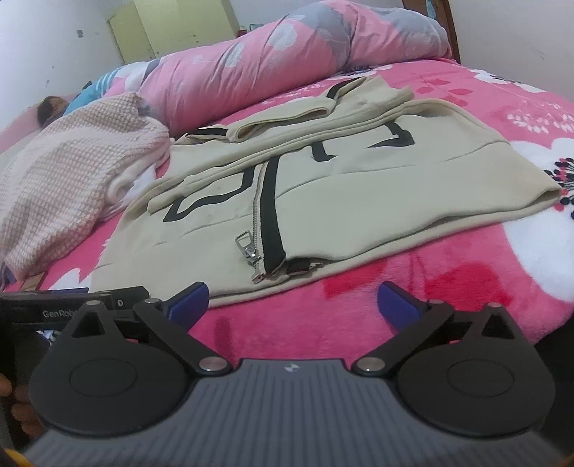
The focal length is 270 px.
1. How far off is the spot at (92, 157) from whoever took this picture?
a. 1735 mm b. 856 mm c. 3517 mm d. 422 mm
d.
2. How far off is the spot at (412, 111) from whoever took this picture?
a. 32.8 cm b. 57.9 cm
a.
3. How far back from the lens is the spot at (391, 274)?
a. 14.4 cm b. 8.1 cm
a.
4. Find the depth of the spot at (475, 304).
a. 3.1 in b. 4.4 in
b.
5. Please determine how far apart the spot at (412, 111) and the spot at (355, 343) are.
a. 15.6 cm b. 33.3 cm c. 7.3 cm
b.
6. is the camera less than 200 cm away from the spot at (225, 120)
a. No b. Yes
b.
